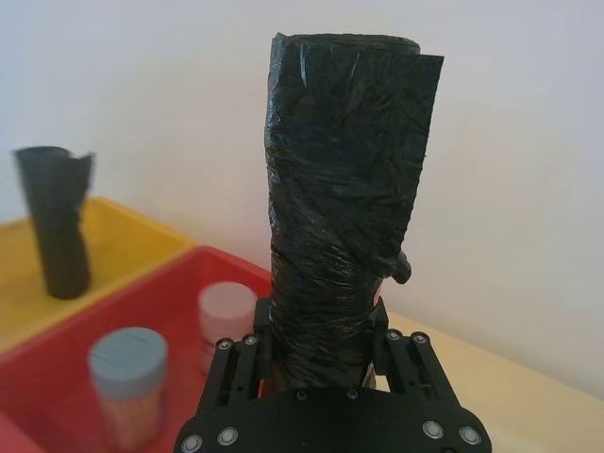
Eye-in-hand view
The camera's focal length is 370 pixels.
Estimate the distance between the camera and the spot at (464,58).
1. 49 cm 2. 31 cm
2.
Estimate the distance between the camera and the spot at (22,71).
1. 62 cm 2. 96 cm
1.
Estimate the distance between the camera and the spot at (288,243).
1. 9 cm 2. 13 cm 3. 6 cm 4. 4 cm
2.
